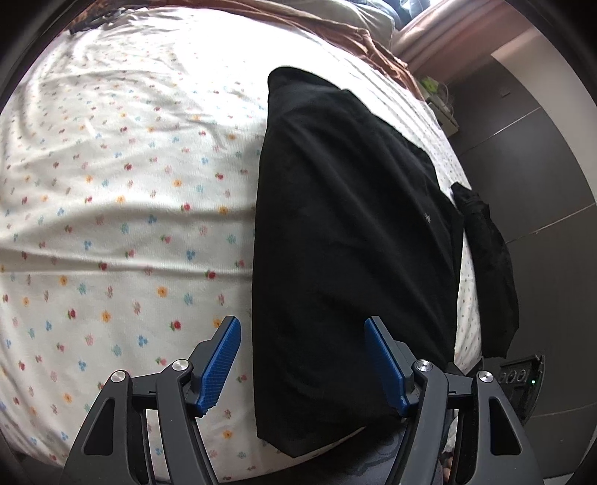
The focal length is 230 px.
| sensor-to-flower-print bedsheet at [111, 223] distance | 11.7 centimetres. |
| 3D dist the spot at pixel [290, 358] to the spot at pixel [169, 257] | 10.1 centimetres. |
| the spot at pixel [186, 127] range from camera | 16.7 centimetres. |
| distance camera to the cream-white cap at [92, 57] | Not visible. |
